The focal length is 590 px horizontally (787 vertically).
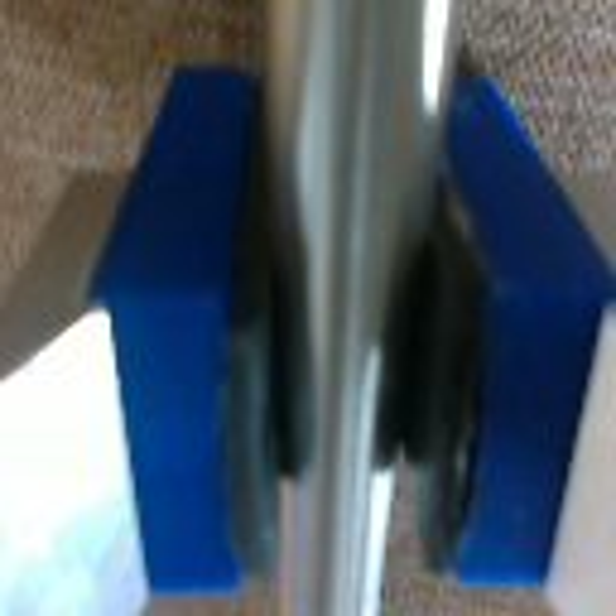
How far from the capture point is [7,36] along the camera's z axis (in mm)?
241

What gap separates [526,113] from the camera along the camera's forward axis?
0.738 ft
